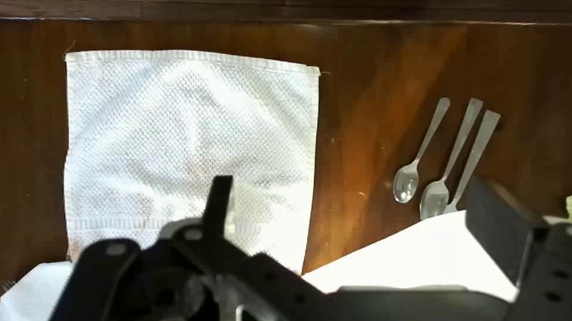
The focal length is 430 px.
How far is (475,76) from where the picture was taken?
51.6cm

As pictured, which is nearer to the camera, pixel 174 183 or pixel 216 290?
pixel 216 290

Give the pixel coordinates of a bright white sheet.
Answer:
(421, 260)

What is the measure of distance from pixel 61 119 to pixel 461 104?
1.554 ft

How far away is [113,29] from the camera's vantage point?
479 mm

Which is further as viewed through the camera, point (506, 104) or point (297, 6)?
point (297, 6)

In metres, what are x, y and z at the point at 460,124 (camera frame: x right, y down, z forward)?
(0.209, -0.044, 0.527)

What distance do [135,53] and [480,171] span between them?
0.436 meters

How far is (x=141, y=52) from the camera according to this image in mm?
482

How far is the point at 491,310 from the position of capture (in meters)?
0.093

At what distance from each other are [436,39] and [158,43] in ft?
1.052

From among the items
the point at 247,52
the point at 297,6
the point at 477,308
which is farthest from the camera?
the point at 297,6

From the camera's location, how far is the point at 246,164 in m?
0.518

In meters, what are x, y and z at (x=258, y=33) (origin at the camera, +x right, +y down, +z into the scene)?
(-0.032, -0.145, 0.489)

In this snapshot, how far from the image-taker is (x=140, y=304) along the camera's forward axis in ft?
0.361

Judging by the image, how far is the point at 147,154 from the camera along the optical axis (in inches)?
19.94

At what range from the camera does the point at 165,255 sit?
113mm

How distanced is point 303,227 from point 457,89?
0.247 m
